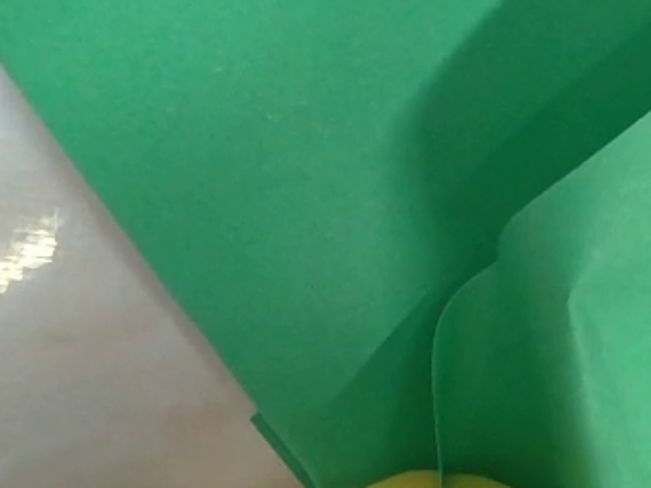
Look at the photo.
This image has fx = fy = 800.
From this vantage point, how far off is the spot at pixel (127,47) in centimeters? Round it.
=> 8
If I'm looking through this camera, how far away is the spot at pixel (452,462) in centimeters? Round it.
=> 9
Depth reading at the spot at pixel (200,88) in centimeters? Round it.
=> 8
